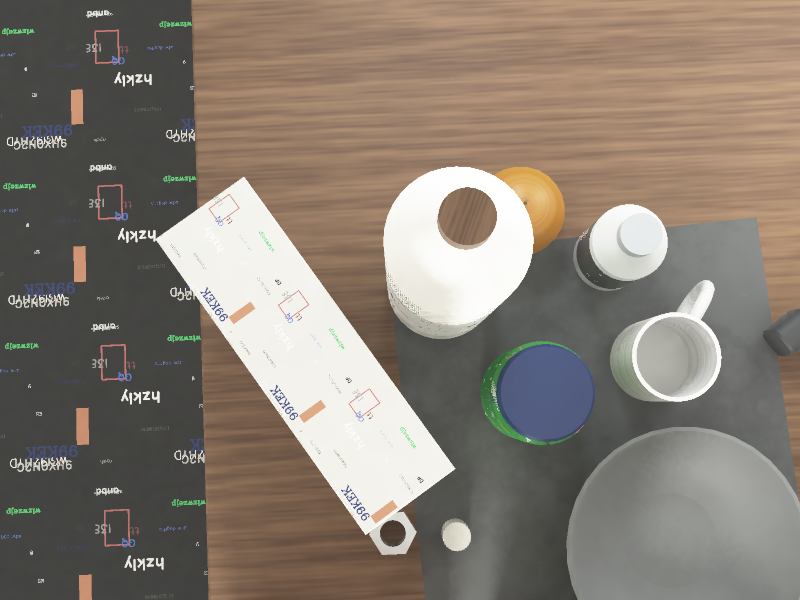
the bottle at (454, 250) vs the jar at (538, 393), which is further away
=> the jar
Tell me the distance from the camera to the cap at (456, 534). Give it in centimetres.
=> around 77.6 cm
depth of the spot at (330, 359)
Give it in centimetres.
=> around 53.9 cm
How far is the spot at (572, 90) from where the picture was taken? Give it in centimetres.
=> around 83.7 cm
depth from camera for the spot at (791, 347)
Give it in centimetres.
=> around 78.1 cm
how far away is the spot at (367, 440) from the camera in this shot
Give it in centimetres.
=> around 53.5 cm
